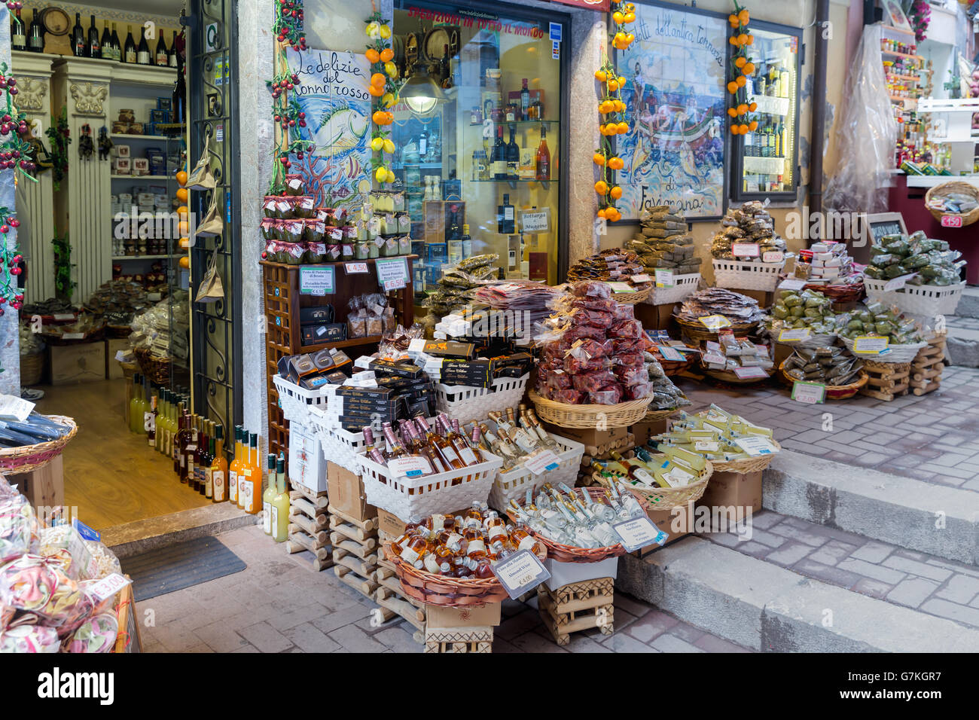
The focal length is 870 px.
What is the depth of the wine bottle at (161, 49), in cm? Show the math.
Edge pixels: (162, 28), (161, 66)
True size: about 38.4 cm
Apparent size = sqrt((162 - 161)^2 + (66 - 28)^2) = 38 px
Distance = focal length * true size / apparent size = 870 * 38.4 / 38 = 879.2 cm
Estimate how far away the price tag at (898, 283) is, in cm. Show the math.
Edge pixels: (883, 288), (917, 275)
True size: about 26.5 cm
Apparent size = sqrt((917 - 883)^2 + (288 - 275)^2) = 36 px
Distance = focal length * true size / apparent size = 870 * 26.5 / 36 = 640.4 cm
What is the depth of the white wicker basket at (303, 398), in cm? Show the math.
Edge pixels: (272, 380), (328, 396)
True size: about 28.3 cm
Apparent size = sqrt((328 - 272)^2 + (396 - 380)^2) = 58 px
Distance = focal length * true size / apparent size = 870 * 28.3 / 58 = 424.5 cm
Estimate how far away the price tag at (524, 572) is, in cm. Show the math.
Edge pixels: (500, 584), (539, 559)
True size: about 17.1 cm
Apparent size = sqrt((539 - 500)^2 + (584 - 559)^2) = 46 px
Distance = focal length * true size / apparent size = 870 * 17.1 / 46 = 323.4 cm
